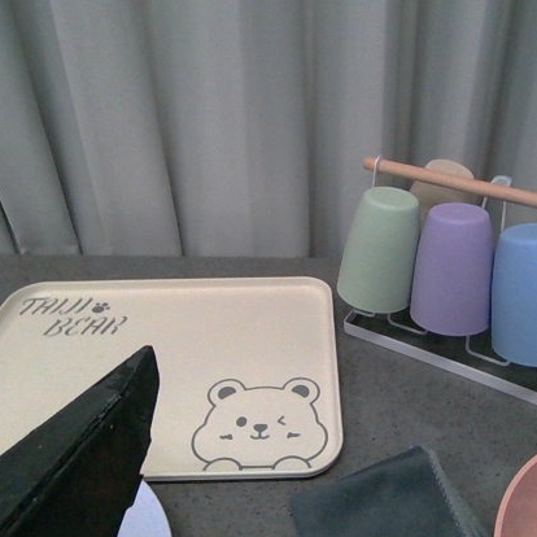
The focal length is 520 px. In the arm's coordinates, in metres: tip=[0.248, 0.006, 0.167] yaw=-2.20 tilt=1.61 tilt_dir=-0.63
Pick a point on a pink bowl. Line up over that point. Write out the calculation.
Pink bowl: at (532, 510)
Spot straight below the gripper: below the picture
Error right in the picture: about 0.115 m
Error up in the picture: about 0.122 m
Picture right, in the arm's axes = (cos(yaw), sin(yaw)) = (cos(-2.20), sin(-2.20)) = (-0.589, -0.808)
Picture up, in the arm's axes = (-sin(yaw), cos(yaw)) = (0.808, -0.589)
Move = error right * picture right + error up * picture up = 0.115 * (-0.589, -0.808) + 0.122 * (0.808, -0.589) = (0.031, -0.165) m
Goal = tip + move = (0.248, 0.006) + (0.031, -0.165) = (0.279, -0.159) m
Distance to move = sqrt(0.031^2 + (-0.165)^2) = 0.168 m
Lined up to begin with (within 0.02 m)? 0.168 >= 0.02, so no
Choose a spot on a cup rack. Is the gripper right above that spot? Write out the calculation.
Cup rack: at (468, 357)
Spot straight below the gripper: below the picture
Error right in the picture: about 0.132 m
Error up in the picture: about 0.319 m
Picture right, in the arm's axes = (cos(yaw), sin(yaw)) = (cos(-2.20), sin(-2.20)) = (-0.589, -0.808)
Picture up, in the arm's axes = (-sin(yaw), cos(yaw)) = (0.808, -0.589)
Move = error right * picture right + error up * picture up = 0.132 * (-0.589, -0.808) + 0.319 * (0.808, -0.589) = (0.180, -0.295) m
Goal = tip + move = (0.248, 0.006) + (0.180, -0.295) = (0.428, -0.289) m
Distance to move = sqrt(0.180^2 + (-0.295)^2) = 0.346 m
Lined up (within 0.02 m)? 0.346 >= 0.02, so no
